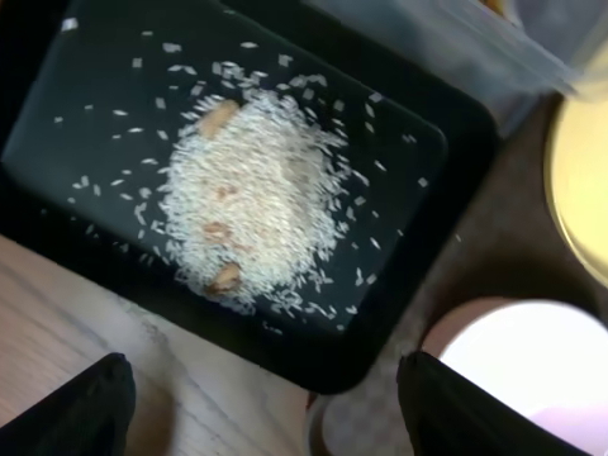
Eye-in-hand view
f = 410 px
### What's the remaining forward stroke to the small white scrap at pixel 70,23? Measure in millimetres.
206mm

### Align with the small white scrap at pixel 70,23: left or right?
Left

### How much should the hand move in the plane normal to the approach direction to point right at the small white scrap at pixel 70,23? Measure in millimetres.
117mm to the left, 75mm up

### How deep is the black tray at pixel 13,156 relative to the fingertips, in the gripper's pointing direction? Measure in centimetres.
18.0cm

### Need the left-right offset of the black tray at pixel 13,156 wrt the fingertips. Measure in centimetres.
15.7cm to the left

